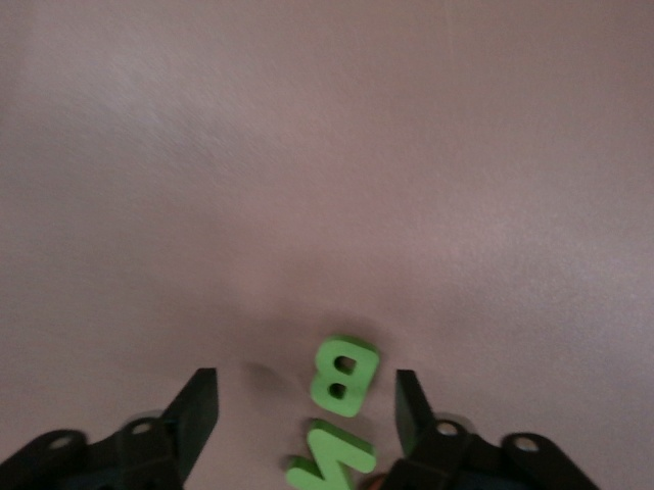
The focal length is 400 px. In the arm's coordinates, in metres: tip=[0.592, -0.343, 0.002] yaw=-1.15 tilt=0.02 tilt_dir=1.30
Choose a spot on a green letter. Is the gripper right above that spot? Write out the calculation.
Green letter: at (339, 387)
Going straight down, the gripper lands at: (306, 391)
Offset right in the image ≈ 0.014 m
Offset up in the image ≈ 0.002 m
Image right, in the arm's axes = (cos(yaw), sin(yaw)) = (cos(-1.15), sin(-1.15)) = (0.408, -0.913)
Image up, in the arm's axes = (-sin(yaw), cos(yaw)) = (0.913, 0.408)
Move = offset right × image right + offset up × image up = 0.014 × (0.408, -0.913) + 0.002 × (0.913, 0.408) = (0.008, -0.012) m
Target = tip + move = (0.592, -0.343) + (0.008, -0.012) = (0.600, -0.355) m
Length of the move = √(0.008² + (-0.012)²) = 0.014 m
Lined up (within 0.02 m)? 0.014 < 0.02, so yes
